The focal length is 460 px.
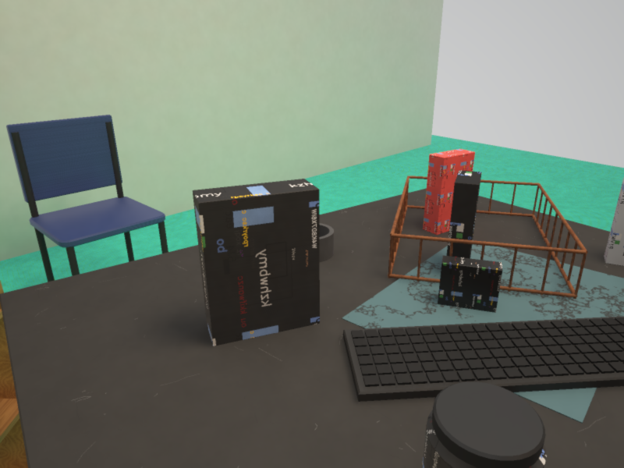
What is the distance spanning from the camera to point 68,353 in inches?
24.32

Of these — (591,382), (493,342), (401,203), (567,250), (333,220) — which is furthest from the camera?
(333,220)

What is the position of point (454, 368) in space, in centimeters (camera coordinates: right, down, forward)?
(17.3, 16.4, 56.1)

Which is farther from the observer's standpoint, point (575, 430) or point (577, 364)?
point (577, 364)

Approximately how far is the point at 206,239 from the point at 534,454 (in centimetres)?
40.9

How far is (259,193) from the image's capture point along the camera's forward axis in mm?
588

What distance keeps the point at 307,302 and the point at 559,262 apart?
50.2 cm

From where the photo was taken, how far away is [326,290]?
77.4cm

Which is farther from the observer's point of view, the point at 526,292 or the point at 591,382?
the point at 526,292

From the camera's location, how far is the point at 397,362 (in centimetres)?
56.9

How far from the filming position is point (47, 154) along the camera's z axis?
1.963 m

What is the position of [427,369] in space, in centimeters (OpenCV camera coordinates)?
(13.9, 16.3, 55.5)

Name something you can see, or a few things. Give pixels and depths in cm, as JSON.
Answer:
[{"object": "keyboard", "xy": [486, 356], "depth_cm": 57.7}, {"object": "box", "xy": [464, 211], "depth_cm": 76.2}]

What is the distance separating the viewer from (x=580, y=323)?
2.117ft

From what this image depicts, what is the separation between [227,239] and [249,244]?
0.030 meters

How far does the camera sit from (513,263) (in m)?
0.744

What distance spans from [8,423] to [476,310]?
3.695ft

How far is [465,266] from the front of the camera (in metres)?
0.690
